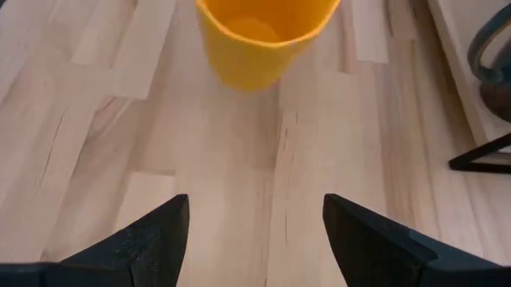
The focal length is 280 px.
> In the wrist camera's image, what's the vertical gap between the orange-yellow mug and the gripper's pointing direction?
up by 71 mm
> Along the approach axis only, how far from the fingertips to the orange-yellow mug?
approximately 144 mm
